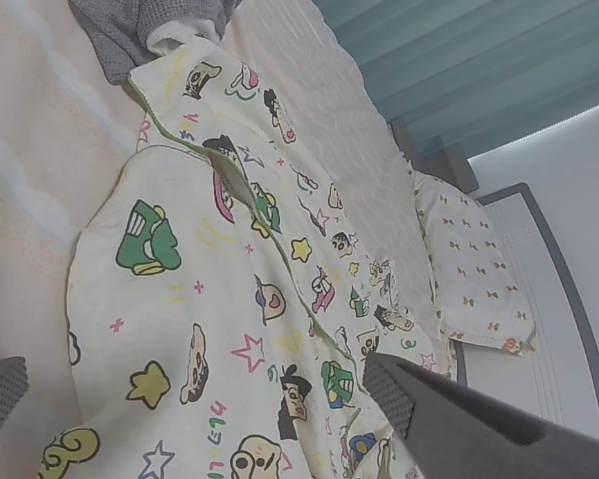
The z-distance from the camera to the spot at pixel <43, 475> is 4.3 inches.
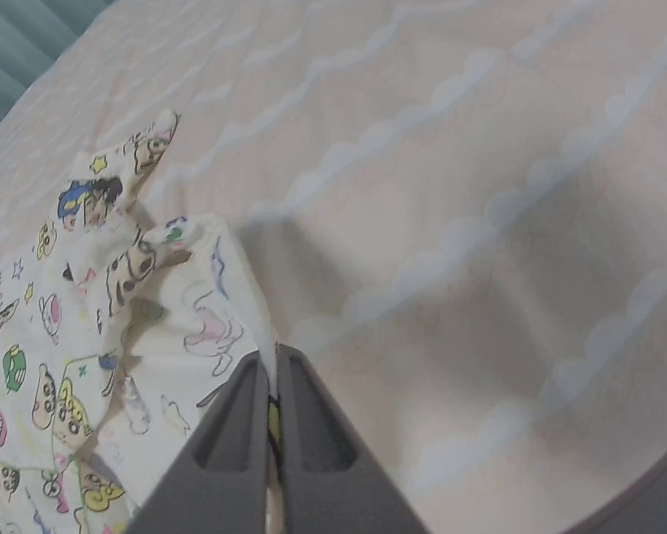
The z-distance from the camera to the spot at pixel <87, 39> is 21.0 inches.
